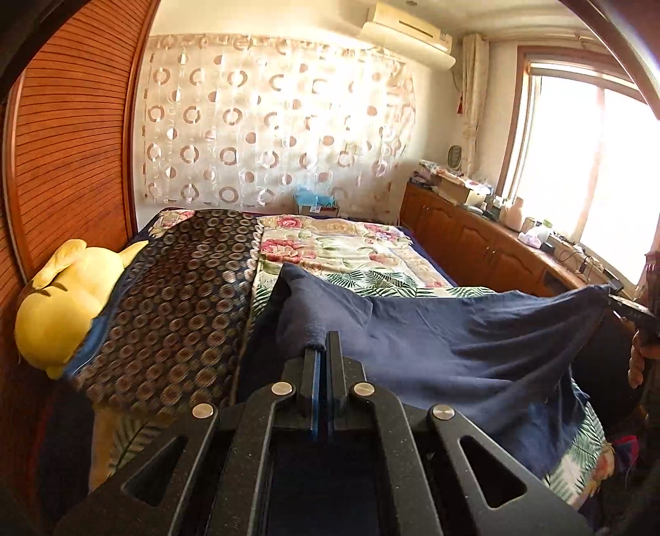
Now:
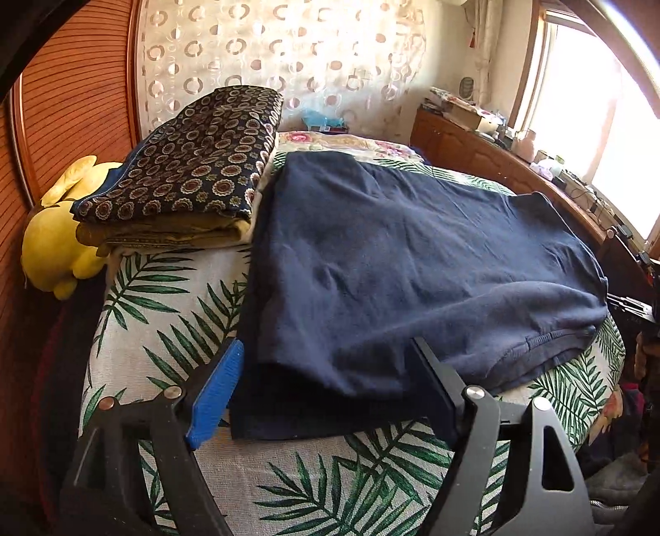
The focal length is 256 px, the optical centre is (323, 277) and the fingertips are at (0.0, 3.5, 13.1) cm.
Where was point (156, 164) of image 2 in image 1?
[136, 328]
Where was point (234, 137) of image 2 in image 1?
[209, 312]
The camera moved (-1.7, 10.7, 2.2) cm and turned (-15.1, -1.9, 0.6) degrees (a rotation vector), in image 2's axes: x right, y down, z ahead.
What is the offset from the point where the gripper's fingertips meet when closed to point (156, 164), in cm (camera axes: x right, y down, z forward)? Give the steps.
Same point in image 1: (136, 328)
Lens distortion: too large to triangulate
Depth by eye ≈ 19.1 cm
Right of the camera ≈ -16.3 cm
Down from the camera ≈ -11.0 cm
Offset = (right, down, depth) - fingertips = (-16.3, -11.0, 19.1) - (0.0, 3.5, 13.1) = (-16.3, -14.5, 6.0) cm
Would closing now pinch that exact spot? no
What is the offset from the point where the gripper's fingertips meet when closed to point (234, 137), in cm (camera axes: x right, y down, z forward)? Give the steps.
Same point in image 1: (209, 312)
Lens distortion: too large to triangulate
Depth by eye ≈ 20.3 cm
Right of the camera ≈ -8.3 cm
Down from the camera ≈ -13.2 cm
Offset = (right, down, depth) - fingertips = (-8.3, -13.2, 20.3) - (0.0, 3.5, 13.1) = (-8.3, -16.7, 7.2) cm
Would closing now pinch that exact spot? no
